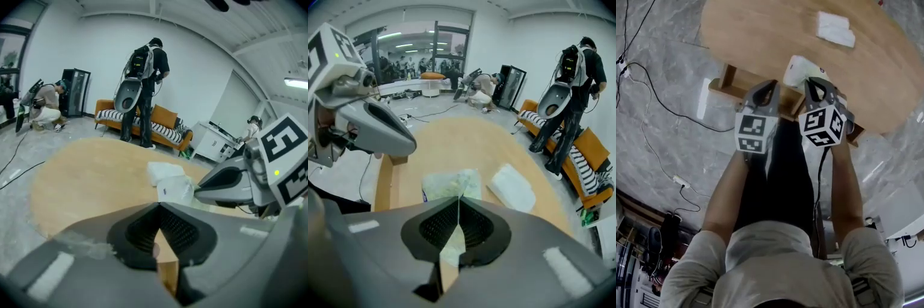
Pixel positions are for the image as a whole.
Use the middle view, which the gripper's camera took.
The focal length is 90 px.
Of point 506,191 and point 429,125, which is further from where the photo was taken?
point 429,125

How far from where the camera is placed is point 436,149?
0.317 m

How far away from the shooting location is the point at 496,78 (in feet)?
4.516

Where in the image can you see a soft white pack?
(445, 183)

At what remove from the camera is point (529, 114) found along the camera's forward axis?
1.131 metres

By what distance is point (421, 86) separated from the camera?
1.990m

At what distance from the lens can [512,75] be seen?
1482mm

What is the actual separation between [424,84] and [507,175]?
285.6cm

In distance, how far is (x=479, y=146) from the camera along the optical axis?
13.74 inches

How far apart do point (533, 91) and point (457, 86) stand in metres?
1.971

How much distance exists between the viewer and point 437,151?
0.310m

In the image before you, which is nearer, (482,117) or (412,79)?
(482,117)

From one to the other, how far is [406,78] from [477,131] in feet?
9.852

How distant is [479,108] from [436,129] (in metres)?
1.676

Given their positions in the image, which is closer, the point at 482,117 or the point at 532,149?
the point at 532,149

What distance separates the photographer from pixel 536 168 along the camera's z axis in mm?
314

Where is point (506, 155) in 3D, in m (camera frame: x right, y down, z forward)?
(0.176, 0.009, 0.336)

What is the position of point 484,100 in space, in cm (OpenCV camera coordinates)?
(44.0, -104.1, 157.9)
